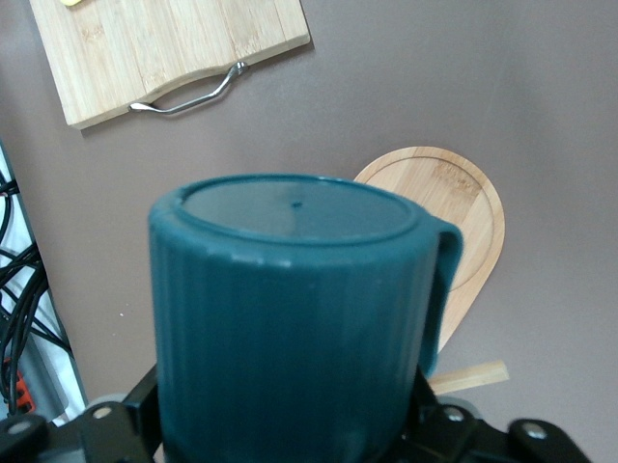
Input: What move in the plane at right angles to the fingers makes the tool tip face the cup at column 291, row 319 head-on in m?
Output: right: 0.006, up: 0.051
